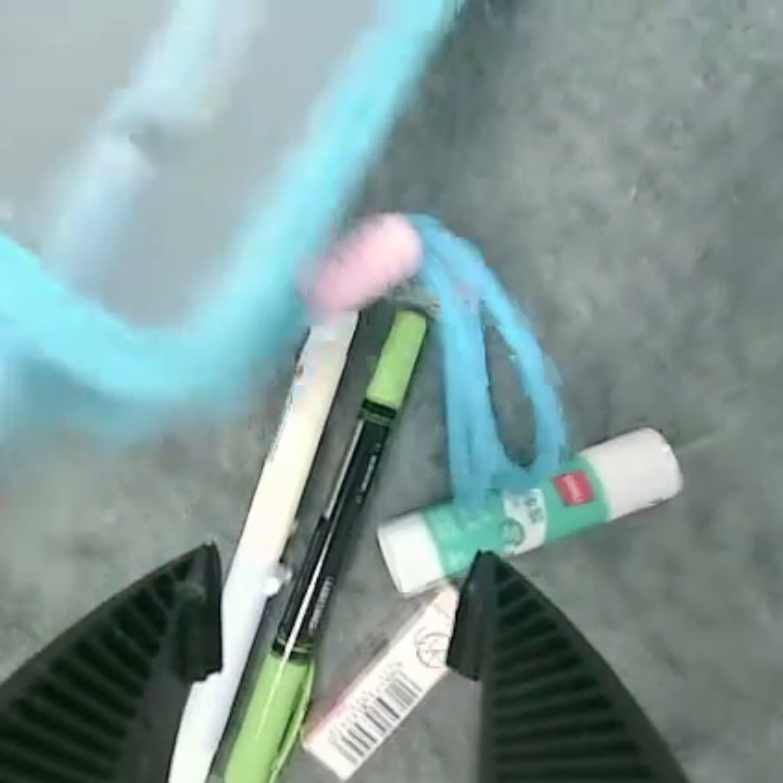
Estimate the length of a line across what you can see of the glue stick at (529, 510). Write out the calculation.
Physical size ≈ 8.7 cm
Edges: (386, 563), (676, 456)
Apparent size = √((676 − 386)² + (563 − 456)²) = 309 px
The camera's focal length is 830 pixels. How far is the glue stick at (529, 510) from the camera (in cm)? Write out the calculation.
Depth = focal length × physical size ÷ apparent size = 830 × 8.7 ÷ 309 = 23.4 cm
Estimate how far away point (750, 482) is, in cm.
24.7
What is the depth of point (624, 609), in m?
0.248
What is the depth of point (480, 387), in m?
0.234
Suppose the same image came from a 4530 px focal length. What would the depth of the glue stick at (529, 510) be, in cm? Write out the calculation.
Depth = focal length × physical size ÷ apparent size = 4530 × 8.7 ÷ 309 = 127.5 cm
